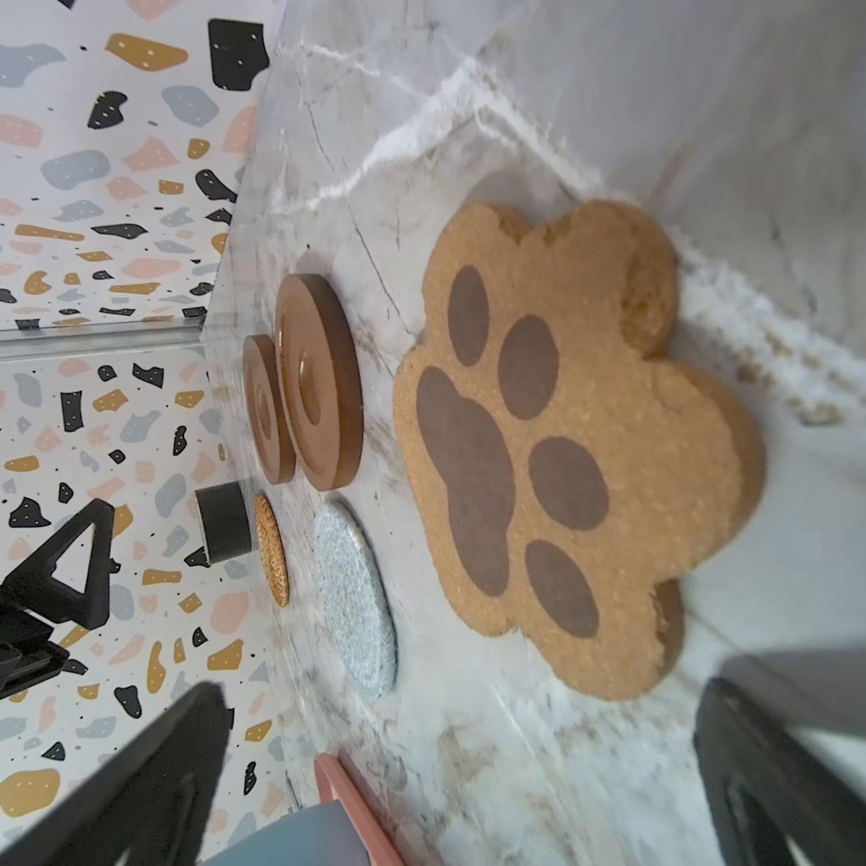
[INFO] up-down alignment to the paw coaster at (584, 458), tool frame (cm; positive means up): +3.6
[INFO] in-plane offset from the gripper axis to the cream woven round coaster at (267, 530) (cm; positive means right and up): [-18.2, -20.4]
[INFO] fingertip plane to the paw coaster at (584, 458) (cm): 2.7
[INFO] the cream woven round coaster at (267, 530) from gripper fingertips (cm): 41.8
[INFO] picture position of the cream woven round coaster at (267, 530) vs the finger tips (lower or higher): higher
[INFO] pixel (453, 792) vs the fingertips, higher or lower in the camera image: lower
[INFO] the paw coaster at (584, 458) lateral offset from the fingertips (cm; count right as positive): +2.7
